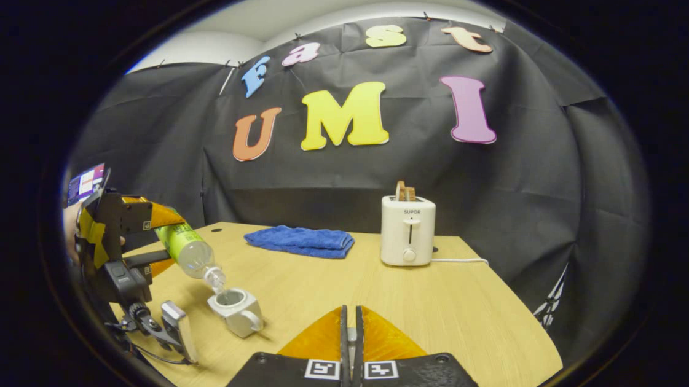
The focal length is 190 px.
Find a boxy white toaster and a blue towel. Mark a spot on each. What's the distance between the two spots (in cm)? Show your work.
Boxy white toaster: at (406, 216), depth ≈ 39.9 cm
Blue towel: at (327, 244), depth ≈ 52.6 cm
Offset across the image ≈ 20.2 cm
Depth offset = 52.6 - 39.9 = 12.7 cm
Straight-line distance = √(offset across the image² + depth offset²) = √(20.2² + 12.7²) = 23.9 cm
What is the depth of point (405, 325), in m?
0.232
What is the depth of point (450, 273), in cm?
38.3
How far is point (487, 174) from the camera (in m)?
0.484
